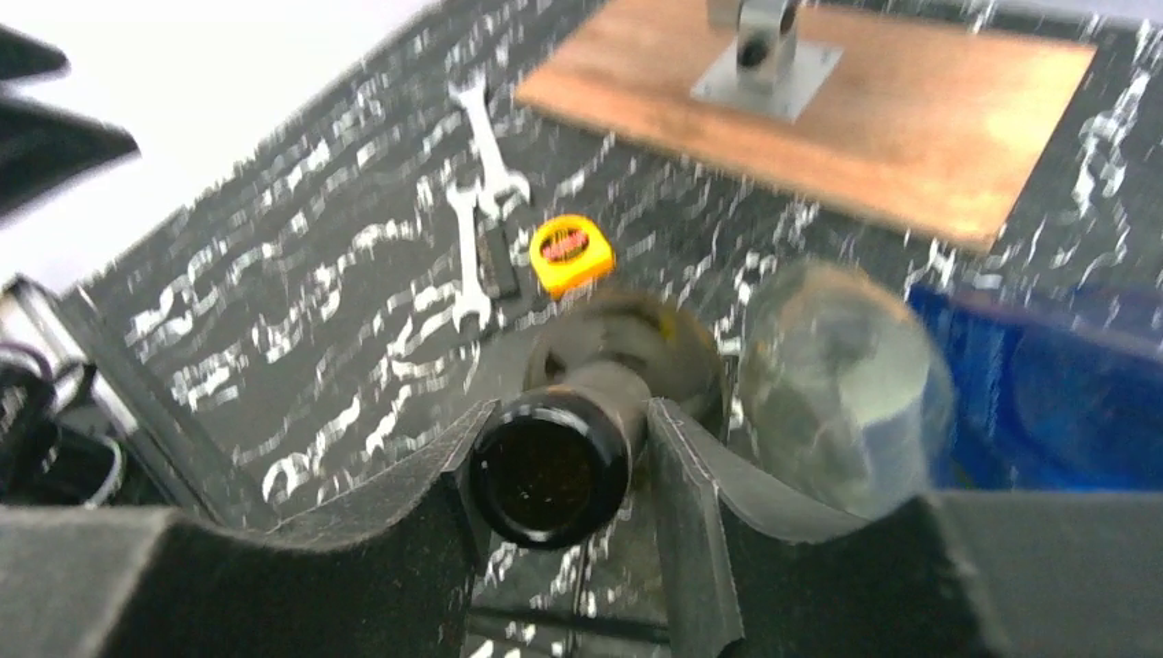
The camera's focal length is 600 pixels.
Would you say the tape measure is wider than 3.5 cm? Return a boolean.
True
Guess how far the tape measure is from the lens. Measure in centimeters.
45.1
